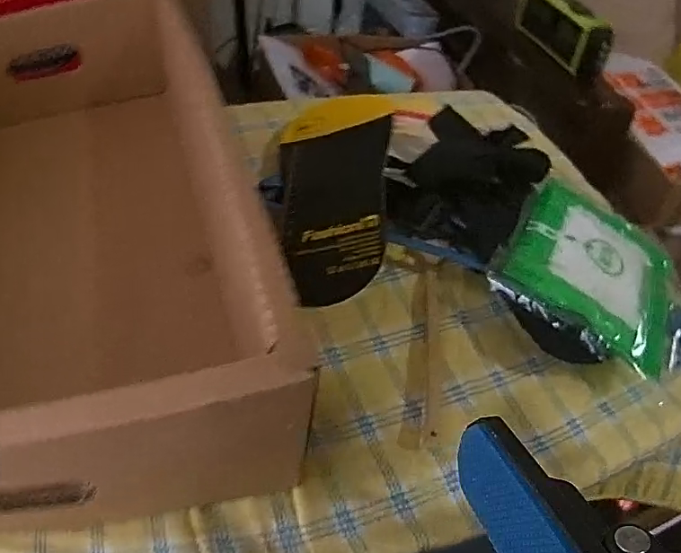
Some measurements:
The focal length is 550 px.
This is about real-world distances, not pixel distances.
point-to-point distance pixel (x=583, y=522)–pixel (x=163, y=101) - 0.476 meters
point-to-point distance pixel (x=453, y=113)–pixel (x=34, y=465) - 0.381 meters
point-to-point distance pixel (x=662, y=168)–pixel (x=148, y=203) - 0.685 meters
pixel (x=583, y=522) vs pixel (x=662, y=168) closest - pixel (x=583, y=522)
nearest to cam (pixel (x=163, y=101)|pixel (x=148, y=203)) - pixel (x=148, y=203)
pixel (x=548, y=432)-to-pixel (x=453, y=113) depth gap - 0.129 meters
